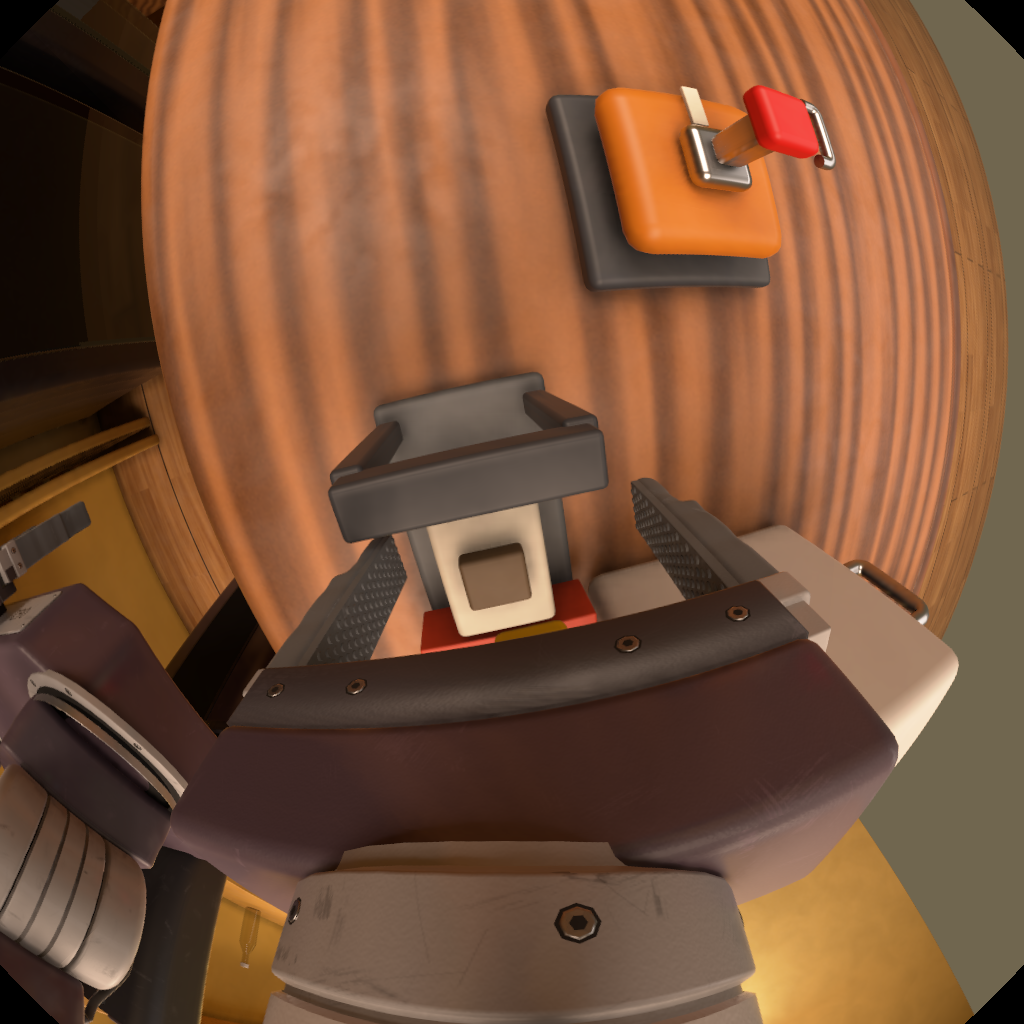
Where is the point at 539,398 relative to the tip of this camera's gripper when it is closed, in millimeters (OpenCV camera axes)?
(15, -74, 45)

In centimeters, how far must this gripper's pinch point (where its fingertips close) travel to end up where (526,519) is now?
6.5

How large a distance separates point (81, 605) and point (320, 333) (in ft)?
0.85

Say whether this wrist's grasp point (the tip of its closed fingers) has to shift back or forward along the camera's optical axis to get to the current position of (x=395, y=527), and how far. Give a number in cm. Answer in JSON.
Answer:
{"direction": "back", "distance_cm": 3.0}

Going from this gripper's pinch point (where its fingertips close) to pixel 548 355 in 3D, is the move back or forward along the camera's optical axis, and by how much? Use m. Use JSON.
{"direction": "forward", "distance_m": 0.090}

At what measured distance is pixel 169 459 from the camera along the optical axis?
41.21 inches

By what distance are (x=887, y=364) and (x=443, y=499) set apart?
503mm

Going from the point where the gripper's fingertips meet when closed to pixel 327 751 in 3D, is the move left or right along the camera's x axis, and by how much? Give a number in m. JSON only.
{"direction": "left", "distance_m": 0.030}

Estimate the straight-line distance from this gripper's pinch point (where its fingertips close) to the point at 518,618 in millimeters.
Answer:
112

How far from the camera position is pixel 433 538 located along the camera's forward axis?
0.25m

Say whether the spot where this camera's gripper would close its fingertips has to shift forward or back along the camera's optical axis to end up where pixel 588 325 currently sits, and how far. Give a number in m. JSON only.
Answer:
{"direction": "forward", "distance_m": 0.085}

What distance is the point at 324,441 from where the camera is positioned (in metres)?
0.28

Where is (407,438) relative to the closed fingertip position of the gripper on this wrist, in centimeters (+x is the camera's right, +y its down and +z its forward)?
(-7.2, -5.9, 8.6)

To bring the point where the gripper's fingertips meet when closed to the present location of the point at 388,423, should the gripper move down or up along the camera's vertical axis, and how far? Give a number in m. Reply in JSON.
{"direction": "up", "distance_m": 0.067}

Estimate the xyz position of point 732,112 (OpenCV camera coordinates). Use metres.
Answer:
(0.148, -0.268, 0.153)

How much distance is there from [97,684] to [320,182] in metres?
0.36

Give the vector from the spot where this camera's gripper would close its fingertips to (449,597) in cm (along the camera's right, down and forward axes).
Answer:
(-4.2, 4.7, 8.0)

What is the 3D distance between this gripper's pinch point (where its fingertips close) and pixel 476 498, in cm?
3.6

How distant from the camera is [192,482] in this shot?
1090mm

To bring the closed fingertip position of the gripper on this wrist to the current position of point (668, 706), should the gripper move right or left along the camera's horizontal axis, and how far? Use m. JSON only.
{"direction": "right", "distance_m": 0.021}
